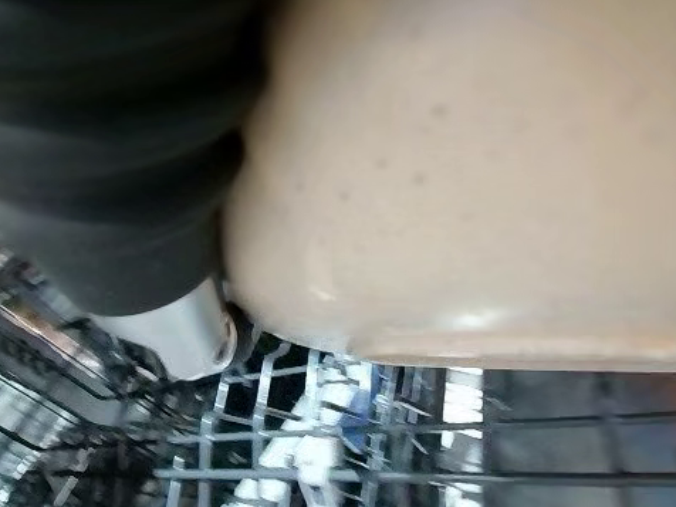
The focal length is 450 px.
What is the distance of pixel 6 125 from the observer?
49 millimetres

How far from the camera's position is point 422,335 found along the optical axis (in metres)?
0.084

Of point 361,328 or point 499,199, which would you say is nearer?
point 499,199

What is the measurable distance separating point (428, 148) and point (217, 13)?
0.101 ft

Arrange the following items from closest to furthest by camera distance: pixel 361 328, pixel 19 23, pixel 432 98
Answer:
pixel 19 23
pixel 432 98
pixel 361 328

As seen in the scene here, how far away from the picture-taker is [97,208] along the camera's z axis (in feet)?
0.198

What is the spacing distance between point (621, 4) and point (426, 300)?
1.76 inches

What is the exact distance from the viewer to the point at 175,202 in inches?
2.57

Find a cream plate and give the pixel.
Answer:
[517,141]

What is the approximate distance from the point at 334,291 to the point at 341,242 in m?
0.012

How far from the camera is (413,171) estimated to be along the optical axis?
64mm

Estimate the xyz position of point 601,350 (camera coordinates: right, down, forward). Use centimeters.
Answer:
(4.2, 1.6, 7.4)

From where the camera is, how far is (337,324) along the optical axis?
0.088m

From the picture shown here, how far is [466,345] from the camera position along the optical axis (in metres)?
0.082

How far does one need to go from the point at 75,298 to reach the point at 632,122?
0.283 feet

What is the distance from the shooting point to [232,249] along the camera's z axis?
0.085 m

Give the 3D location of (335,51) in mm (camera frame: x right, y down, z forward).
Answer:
(0, -26, 61)

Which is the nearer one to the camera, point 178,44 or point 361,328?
point 178,44

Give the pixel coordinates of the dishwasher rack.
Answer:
[304,493]
